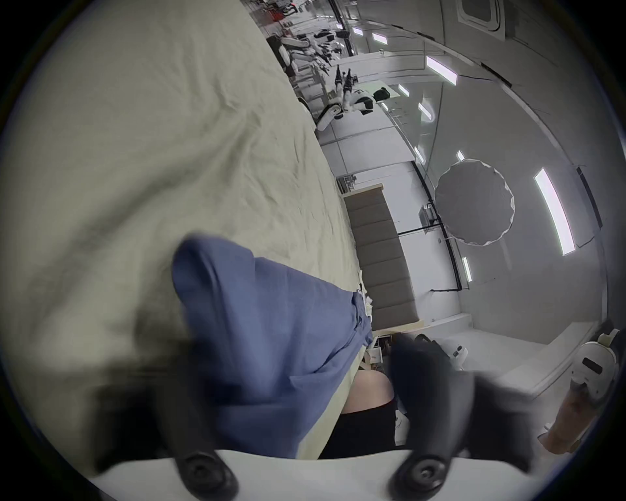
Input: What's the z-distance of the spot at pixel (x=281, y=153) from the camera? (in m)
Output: 0.270 m from the camera.
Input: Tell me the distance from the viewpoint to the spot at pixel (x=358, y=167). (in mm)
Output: About 2948 mm from the camera.
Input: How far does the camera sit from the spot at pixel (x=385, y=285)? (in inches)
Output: Roughly 49.0 in from the viewpoint.
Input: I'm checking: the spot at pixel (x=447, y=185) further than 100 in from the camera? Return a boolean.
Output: false
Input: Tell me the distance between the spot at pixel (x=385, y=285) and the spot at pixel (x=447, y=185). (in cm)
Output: Roughly 119.7 cm.
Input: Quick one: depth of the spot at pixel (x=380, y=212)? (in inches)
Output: Somewhere near 56.1 in.
